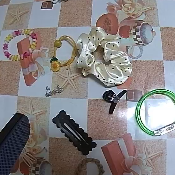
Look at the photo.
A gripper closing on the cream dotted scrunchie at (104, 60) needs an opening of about 7.0 centimeters.
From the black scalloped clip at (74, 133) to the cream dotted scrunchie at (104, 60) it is 13.1 centimeters.
